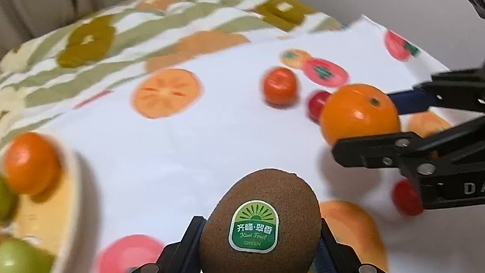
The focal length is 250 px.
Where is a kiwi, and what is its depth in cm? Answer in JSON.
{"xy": [259, 237], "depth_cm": 8.6}
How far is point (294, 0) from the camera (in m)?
0.76
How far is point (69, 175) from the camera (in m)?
0.17
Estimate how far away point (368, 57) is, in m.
0.33
